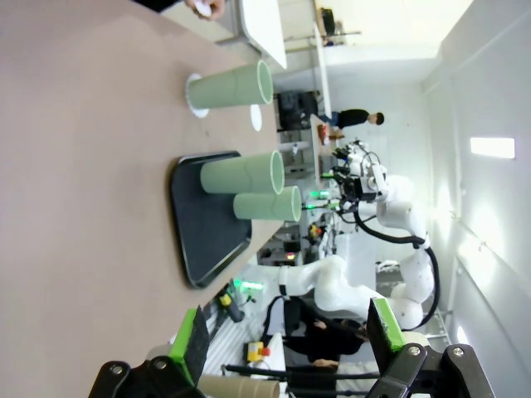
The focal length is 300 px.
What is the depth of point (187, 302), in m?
0.550
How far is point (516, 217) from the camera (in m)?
2.275
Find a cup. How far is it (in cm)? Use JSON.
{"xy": [259, 173], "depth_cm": 56.8}
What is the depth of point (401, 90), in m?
4.703
